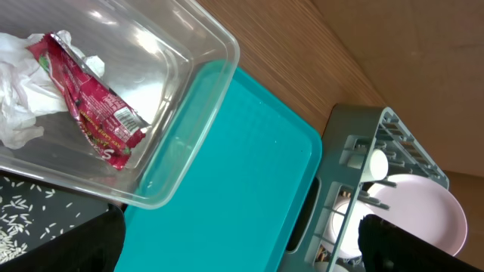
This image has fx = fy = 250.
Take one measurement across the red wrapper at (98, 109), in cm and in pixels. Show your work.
True size ~ 13.0 cm
Opposite edges: (42, 38), (130, 150)
Size in pixels = sqrt((130 - 42)**2 + (150 - 38)**2) = 142 px
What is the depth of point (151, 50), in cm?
29.8
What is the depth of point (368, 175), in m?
0.44
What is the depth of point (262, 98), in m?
0.40
